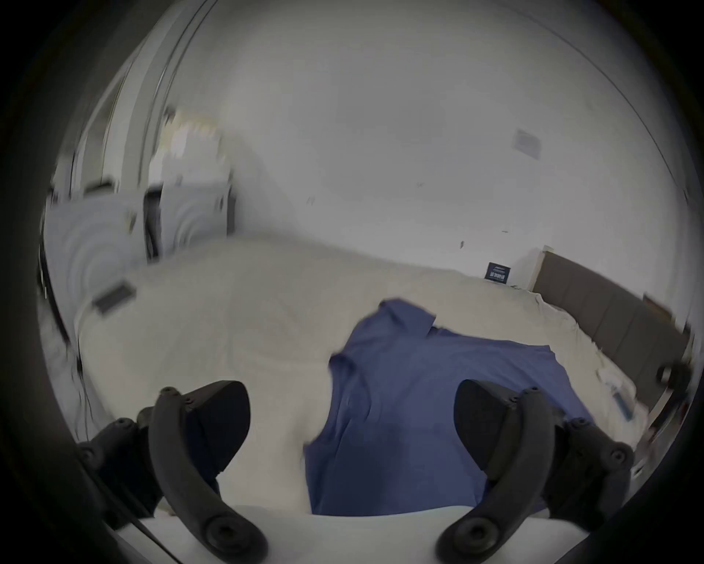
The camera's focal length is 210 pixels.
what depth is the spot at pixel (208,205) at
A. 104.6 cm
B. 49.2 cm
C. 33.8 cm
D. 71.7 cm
A.
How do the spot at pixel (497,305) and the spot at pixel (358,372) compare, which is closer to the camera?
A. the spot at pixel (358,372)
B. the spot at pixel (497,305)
A.
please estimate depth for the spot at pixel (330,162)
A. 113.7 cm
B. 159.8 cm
A.
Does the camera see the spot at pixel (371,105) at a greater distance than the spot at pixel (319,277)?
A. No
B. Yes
B.
